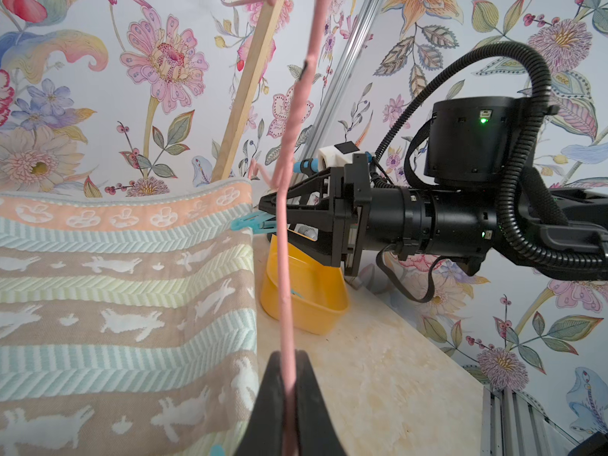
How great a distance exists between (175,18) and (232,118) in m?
0.236

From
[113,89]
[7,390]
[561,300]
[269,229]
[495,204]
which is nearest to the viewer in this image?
[7,390]

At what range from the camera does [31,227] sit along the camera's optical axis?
0.238 metres

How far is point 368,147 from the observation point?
772mm

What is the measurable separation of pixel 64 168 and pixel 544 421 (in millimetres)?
1046

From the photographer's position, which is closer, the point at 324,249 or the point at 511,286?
the point at 324,249

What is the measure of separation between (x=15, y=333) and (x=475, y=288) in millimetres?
775

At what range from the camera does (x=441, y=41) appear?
2.137 ft

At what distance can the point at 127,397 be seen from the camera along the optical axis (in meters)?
0.175

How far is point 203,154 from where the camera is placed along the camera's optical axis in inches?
23.58

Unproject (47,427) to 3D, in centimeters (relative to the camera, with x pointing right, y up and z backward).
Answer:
(-15.5, -11.2, -14.7)

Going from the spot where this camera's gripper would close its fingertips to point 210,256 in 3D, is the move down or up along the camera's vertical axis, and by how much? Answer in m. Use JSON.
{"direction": "up", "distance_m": 0.022}

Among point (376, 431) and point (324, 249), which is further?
point (376, 431)

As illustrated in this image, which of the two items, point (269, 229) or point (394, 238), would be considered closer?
point (394, 238)

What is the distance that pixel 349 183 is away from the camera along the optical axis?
0.681 ft

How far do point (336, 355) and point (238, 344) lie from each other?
1.032 ft

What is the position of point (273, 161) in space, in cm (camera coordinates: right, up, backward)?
(-9.9, 19.5, -78.8)

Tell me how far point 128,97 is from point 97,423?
0.466 meters

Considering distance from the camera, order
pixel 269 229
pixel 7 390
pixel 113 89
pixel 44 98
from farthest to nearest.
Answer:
pixel 113 89 → pixel 44 98 → pixel 269 229 → pixel 7 390

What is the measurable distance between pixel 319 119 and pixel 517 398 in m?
0.838

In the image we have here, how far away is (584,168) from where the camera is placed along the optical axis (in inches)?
20.88

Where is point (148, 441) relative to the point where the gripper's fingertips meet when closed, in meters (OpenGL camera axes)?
(-0.097, -0.083, -0.069)

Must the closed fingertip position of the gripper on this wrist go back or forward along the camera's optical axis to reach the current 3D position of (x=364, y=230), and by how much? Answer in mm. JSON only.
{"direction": "forward", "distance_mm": 113}

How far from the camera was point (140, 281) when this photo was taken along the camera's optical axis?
234mm

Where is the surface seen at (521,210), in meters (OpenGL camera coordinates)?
(0.161, 0.012, -0.198)

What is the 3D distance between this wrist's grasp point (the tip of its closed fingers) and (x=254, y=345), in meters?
0.086

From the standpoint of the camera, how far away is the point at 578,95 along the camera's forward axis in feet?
1.731
